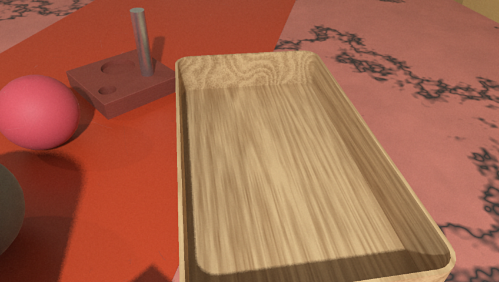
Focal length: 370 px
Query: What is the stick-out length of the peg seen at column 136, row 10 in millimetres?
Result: 61
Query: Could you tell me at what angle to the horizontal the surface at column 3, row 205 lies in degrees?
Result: 77
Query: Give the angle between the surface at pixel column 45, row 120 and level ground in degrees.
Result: 74
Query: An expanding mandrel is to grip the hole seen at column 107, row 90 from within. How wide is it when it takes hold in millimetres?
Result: 16
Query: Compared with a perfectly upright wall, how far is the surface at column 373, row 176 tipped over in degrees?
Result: 0
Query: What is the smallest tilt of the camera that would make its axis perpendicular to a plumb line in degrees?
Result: 39
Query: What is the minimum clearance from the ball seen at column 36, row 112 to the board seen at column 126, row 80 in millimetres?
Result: 22
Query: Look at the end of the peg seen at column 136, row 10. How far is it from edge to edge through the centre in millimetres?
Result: 12
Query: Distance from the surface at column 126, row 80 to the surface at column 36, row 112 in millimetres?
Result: 104
